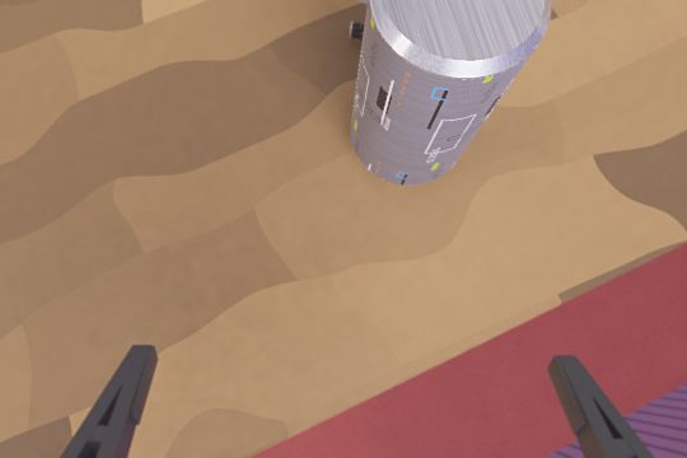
**Is the gripper currently to the right of the point at column 396, row 132, so that it must move left? Write 1 for yes and 0 for no.**
0

**Left or right of the gripper: the point at column 239, row 37?**
Left.

**Measure how far the can is from the gripper's fingertips. Roughly is fine. Don't use digits.**
Twelve centimetres.

